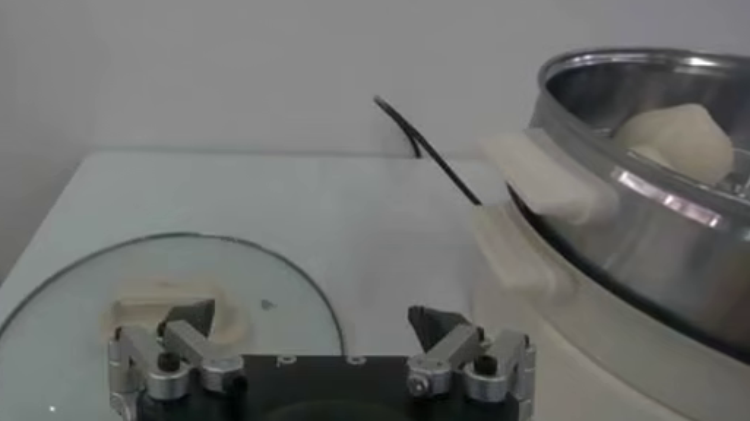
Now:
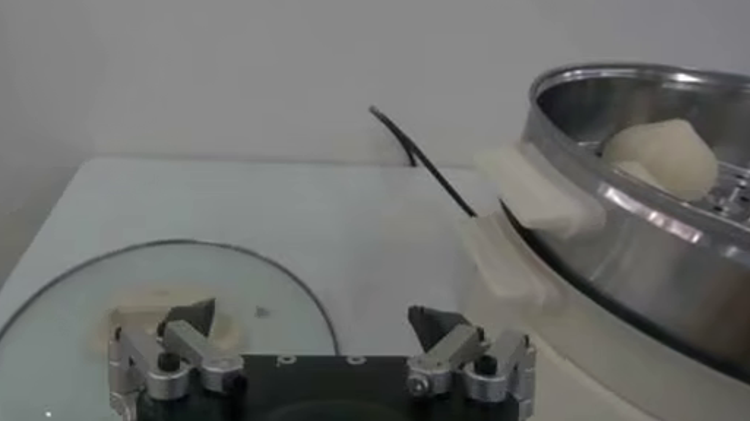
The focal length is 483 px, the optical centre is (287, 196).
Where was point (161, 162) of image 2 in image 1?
[164, 156]
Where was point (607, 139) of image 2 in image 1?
[619, 125]
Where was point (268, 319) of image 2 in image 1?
[274, 311]
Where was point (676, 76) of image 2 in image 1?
[689, 60]
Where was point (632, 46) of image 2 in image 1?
[642, 32]
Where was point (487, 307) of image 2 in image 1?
[496, 298]
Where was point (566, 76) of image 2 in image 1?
[575, 61]
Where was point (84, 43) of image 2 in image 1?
[84, 35]
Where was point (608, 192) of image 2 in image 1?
[622, 176]
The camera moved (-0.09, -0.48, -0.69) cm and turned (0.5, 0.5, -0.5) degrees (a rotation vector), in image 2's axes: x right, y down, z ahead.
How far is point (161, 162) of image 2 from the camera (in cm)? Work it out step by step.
Match in image 1: (164, 156)
Lens distortion: small
With the camera's turn undone = (164, 156) rotated by (-0.5, -0.5, 0.5) degrees = (160, 159)
Parallax in y = 159 − 162 = -3 px, too small to triangulate
Estimated depth ≈ 64.6 cm
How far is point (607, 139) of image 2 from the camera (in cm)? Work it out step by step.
Match in image 1: (619, 125)
Lens distortion: small
With the camera's turn undone = (619, 125) rotated by (-0.5, -0.5, 0.5) degrees = (613, 133)
Parallax in x = 613 − 607 = 6 px, too small to triangulate
Estimated depth ≈ 40.4 cm
